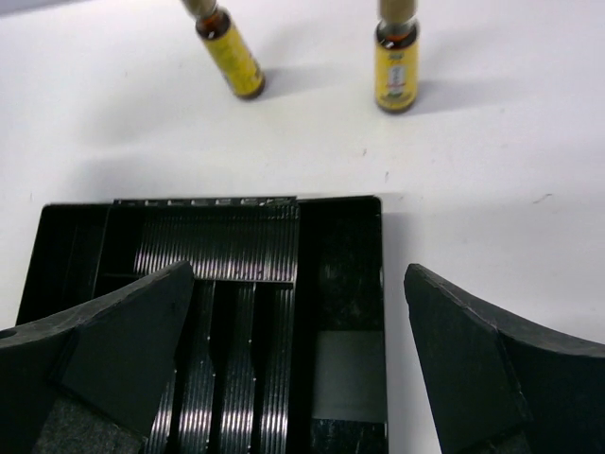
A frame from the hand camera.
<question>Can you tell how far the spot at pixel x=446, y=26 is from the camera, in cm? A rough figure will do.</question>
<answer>approximately 42cm</answer>
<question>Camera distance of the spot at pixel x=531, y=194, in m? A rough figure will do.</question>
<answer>approximately 0.36m</answer>
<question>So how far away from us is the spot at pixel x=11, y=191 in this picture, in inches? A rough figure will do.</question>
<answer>approximately 19in</answer>
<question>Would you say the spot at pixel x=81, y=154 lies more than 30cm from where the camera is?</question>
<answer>yes</answer>
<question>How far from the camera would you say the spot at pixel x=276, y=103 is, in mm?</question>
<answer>approximately 442mm</answer>
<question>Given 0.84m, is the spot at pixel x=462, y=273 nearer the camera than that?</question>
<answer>yes</answer>
